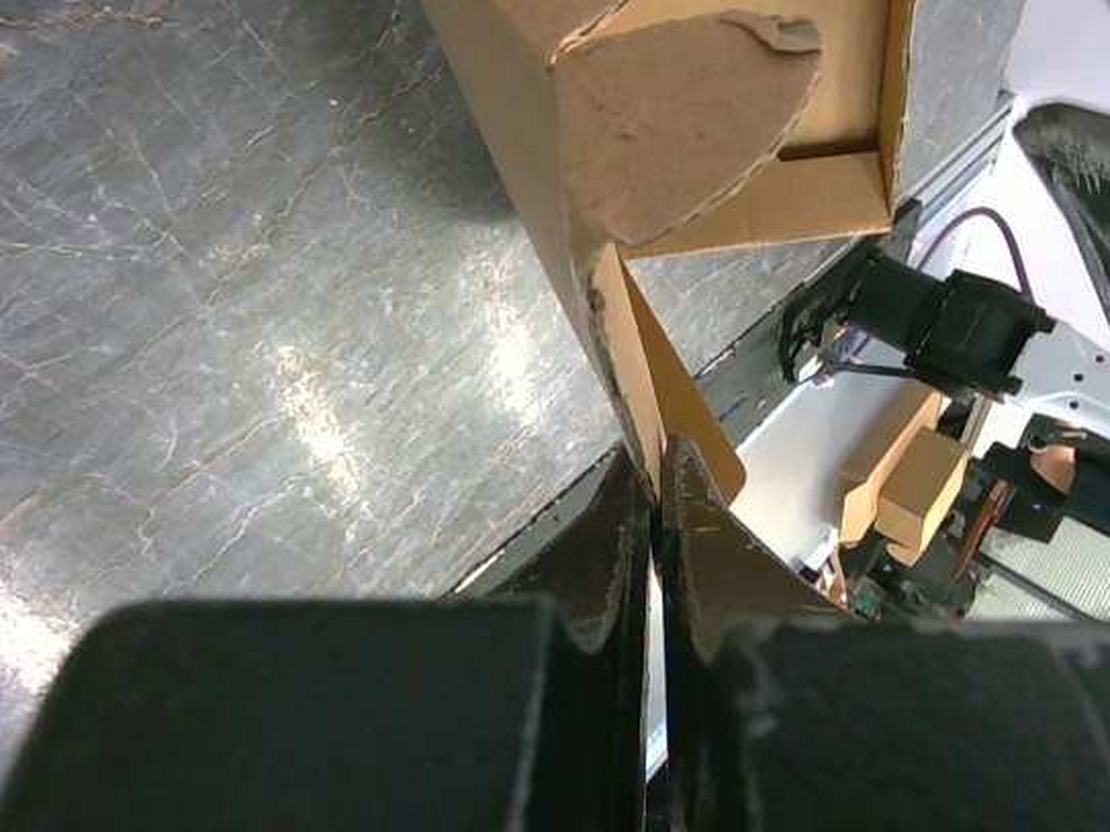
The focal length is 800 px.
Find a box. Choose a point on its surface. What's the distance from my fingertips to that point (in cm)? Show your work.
Where the fingertips would meet: at (654, 448), depth ≈ 14.9 cm
Box: at (920, 493), depth ≈ 95.0 cm
Forward = object depth − fingertip depth = 95.0 − 14.9 = 80.1 cm
Right of the fingertips ≈ 30.4 cm
Down from the fingertips ≈ 15.9 cm
Distance = √(forward² + right² + down²) = √(80.1² + 30.4² + 15.9²) = 87.1 cm
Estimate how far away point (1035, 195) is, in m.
0.84
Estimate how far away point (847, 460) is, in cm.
91.7
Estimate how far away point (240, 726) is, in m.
0.03
